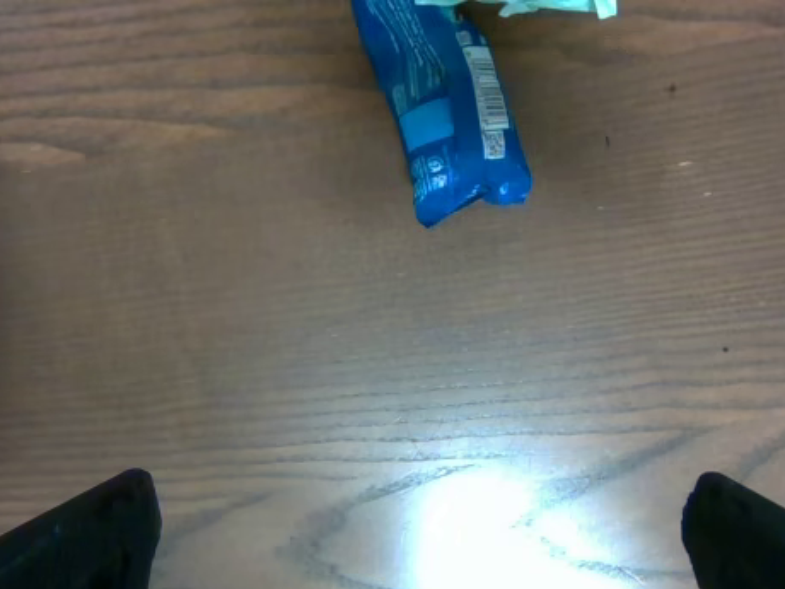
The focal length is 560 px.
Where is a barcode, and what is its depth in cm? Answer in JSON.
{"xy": [478, 60], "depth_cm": 23.2}
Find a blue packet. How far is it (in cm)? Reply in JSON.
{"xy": [430, 53], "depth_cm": 23.3}
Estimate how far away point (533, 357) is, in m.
0.272
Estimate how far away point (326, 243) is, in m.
0.272
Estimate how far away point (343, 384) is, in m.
0.277
